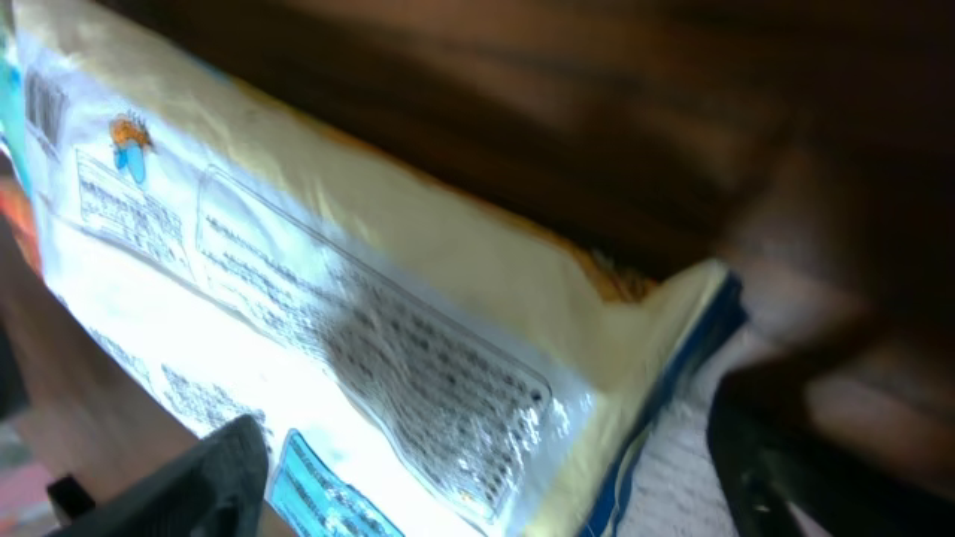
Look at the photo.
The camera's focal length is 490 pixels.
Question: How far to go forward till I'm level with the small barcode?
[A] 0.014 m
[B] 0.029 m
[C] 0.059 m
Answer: [C] 0.059 m

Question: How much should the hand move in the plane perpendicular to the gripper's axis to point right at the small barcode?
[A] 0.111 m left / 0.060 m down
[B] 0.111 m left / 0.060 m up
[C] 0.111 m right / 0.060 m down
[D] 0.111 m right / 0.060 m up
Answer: [B] 0.111 m left / 0.060 m up

